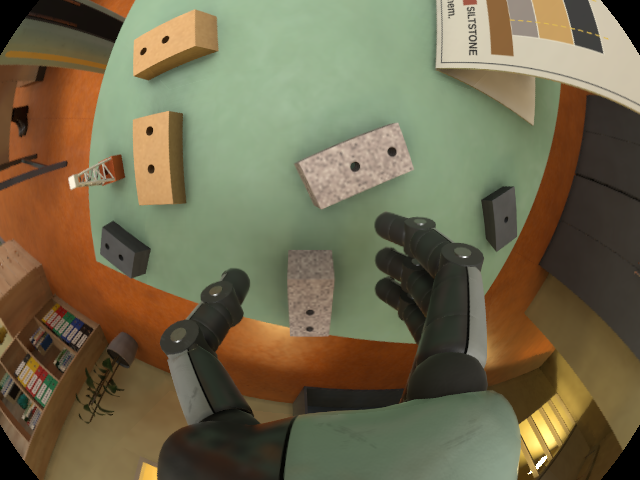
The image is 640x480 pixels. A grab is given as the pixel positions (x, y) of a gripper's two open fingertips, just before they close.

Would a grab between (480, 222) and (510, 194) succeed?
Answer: Yes

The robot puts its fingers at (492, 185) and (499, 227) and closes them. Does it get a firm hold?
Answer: No

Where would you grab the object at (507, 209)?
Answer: [[480, 232], [509, 183]]

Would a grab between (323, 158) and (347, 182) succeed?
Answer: No

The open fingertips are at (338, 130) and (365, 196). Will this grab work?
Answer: Yes

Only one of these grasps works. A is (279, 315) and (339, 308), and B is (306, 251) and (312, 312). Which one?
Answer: A

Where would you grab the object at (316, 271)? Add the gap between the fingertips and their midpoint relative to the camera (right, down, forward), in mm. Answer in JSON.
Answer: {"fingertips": [[280, 291], [338, 291]], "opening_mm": 69, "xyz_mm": [-12, 61, 258]}

